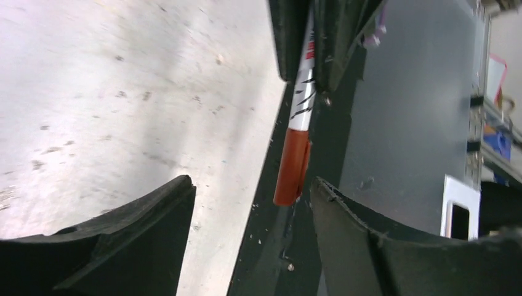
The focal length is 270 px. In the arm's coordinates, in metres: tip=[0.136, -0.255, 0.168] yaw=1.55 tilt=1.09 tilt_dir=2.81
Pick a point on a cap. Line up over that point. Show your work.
Cap: pixel (292, 165)
Spot straight below the gripper: (181, 181)
Offset right in the picture: about 0.012 m
Offset up in the picture: about 0.008 m
Picture right, in the arm's axes = (cos(yaw), sin(yaw)) = (cos(1.55), sin(1.55)) = (0.021, 1.000)
Picture up, in the arm's axes = (-sin(yaw), cos(yaw)) = (-1.000, 0.021)
Move = offset right * picture right + offset up * picture up = 0.012 * (0.021, 1.000) + 0.008 * (-1.000, 0.021) = (-0.008, 0.012) m
Goal = tip + move = (0.136, -0.255) + (-0.008, 0.012) = (0.128, -0.243) m
Length of the move = sqrt((-0.008)^2 + 0.012^2) = 0.014 m
Lined up before moving (within 0.02 m)? 0.014 < 0.02, so yes
